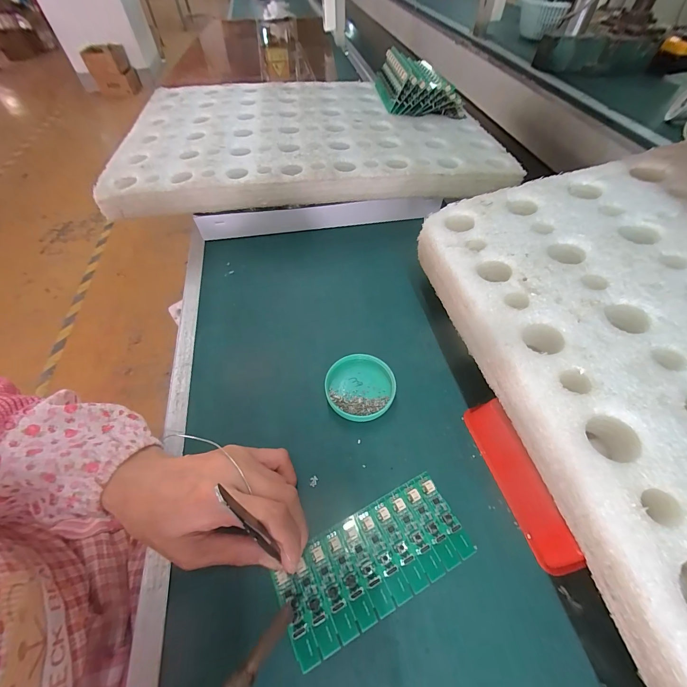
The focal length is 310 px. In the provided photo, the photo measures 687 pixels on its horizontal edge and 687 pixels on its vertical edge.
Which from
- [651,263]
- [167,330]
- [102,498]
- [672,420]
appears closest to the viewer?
[672,420]

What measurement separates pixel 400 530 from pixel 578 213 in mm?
306

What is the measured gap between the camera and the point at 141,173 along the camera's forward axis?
0.413m

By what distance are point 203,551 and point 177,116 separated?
616mm

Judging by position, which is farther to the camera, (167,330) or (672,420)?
(167,330)

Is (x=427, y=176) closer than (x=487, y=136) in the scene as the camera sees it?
Yes

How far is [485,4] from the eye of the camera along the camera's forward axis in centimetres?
94.7

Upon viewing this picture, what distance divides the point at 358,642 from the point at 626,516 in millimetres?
175

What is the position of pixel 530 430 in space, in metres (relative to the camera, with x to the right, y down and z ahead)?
(0.121, 0.056, 0.203)

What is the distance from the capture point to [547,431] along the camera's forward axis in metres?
0.186

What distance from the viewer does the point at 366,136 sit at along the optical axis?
462 millimetres

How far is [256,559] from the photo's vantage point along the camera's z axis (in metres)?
0.205

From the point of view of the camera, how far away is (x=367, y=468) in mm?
267

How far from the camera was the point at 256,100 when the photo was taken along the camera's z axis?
1.793 ft

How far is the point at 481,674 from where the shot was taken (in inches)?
7.61

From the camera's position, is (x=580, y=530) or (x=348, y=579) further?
(x=348, y=579)

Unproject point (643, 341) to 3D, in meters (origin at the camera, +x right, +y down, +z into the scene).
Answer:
(0.194, -0.001, 0.204)

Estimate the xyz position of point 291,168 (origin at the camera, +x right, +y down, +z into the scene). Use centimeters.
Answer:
(-6.8, -22.9, 41.2)

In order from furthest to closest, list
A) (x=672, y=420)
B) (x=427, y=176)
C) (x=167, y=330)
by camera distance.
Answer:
(x=167, y=330) → (x=427, y=176) → (x=672, y=420)

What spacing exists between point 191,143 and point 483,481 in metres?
0.559

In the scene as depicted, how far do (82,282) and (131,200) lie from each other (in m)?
1.558

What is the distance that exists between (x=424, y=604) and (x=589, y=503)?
12.9 centimetres

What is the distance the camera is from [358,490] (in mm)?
256
